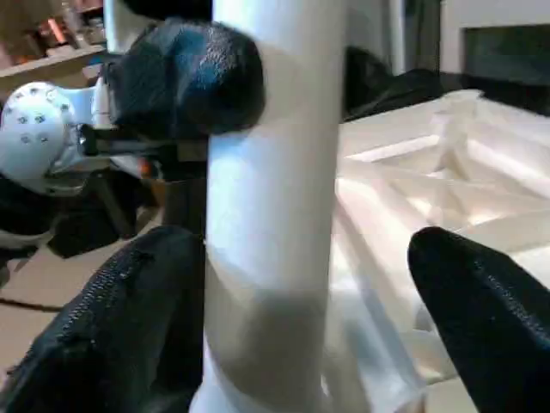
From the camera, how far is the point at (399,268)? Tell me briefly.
I'd say 0.296 metres.

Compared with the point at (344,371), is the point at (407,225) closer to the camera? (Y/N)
N

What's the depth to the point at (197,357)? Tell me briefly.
Looks like 0.272 metres.

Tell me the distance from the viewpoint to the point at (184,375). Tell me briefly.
Around 0.259 metres.

